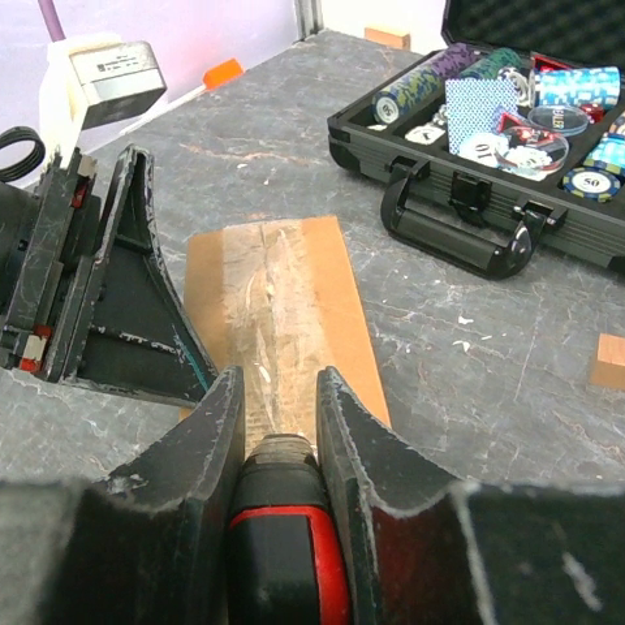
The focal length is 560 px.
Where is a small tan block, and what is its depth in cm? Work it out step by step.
Location: (616, 363)
Edges: (612, 387), (622, 337)
Span in pixels = sqrt((622 - 612)^2 + (387 - 337)^2) = 51 px
Physical span ≈ 3.3 cm
Depth = focal length * physical span / span in pixels = 560 * 3.3 / 51 = 36.2 cm
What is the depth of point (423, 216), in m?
0.480
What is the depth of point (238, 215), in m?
0.561
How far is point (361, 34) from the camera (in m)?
0.840
